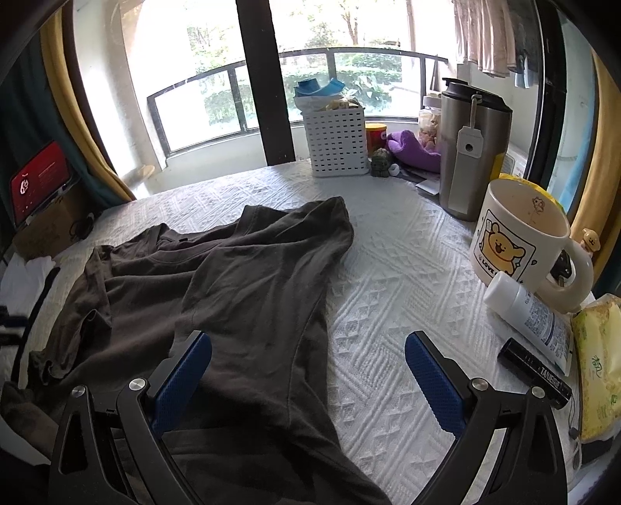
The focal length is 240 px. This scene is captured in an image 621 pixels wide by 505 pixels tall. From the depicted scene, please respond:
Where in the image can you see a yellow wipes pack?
(598, 365)

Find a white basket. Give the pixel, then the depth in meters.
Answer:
[336,144], 0.337 meters

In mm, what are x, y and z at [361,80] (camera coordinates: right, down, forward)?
(414, -1455, 1424)

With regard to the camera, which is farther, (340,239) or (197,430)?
(340,239)

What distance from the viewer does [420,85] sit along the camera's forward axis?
1.42 m

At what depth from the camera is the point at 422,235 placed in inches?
9.67

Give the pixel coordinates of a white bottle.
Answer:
[528,315]

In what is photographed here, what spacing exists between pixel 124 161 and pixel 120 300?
1807 mm

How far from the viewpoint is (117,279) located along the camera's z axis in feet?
0.83

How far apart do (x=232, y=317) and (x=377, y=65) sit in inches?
81.26

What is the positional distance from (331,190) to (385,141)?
0.18 metres

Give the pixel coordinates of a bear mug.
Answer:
(520, 241)

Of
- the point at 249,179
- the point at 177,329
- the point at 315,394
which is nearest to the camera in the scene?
the point at 315,394

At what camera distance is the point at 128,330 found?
203 mm

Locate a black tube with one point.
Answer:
[536, 373]

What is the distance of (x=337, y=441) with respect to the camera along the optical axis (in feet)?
0.39

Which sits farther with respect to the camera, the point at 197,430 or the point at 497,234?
the point at 497,234

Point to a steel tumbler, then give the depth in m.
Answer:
(472, 148), 0.177 m

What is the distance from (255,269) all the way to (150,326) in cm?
13.0

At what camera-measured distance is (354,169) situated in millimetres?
363

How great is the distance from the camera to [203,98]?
1.46 meters

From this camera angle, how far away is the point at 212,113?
1573mm

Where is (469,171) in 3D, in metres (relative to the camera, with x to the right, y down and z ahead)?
(0.169, -0.100, 0.196)
